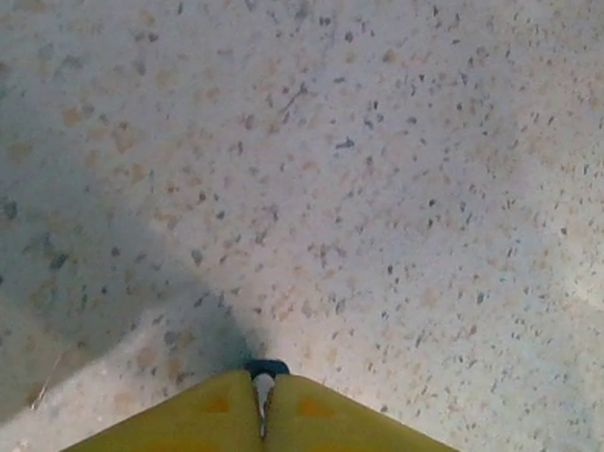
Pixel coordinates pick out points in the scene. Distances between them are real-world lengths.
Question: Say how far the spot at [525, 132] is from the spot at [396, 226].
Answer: Somewhere around 6.0 centimeters.

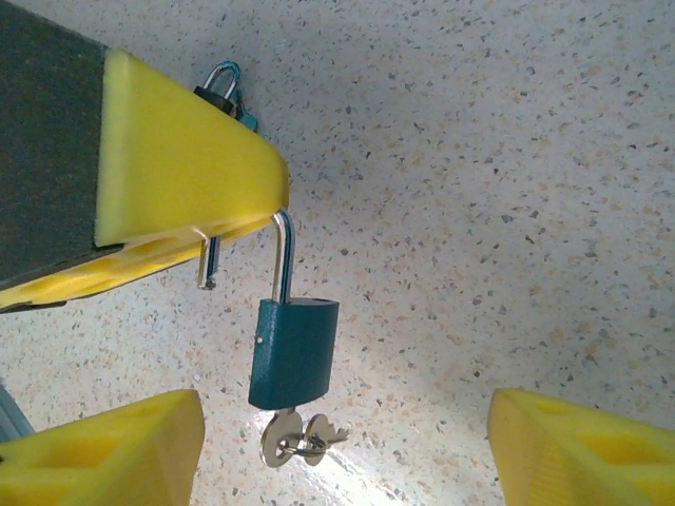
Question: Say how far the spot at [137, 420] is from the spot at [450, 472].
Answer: Somewhere around 11.8 centimeters.

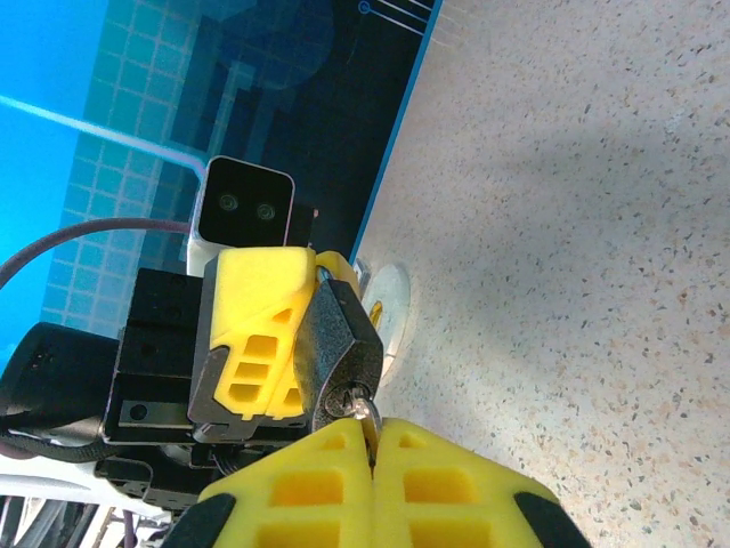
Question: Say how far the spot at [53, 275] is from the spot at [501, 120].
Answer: Somewhere around 63.4 centimeters.

